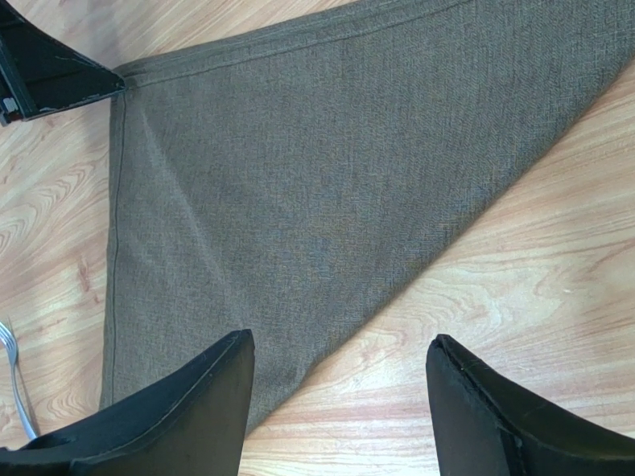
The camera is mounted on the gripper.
lens-to-napkin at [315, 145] distance (cm) = 34
required lateral move for the napkin = left
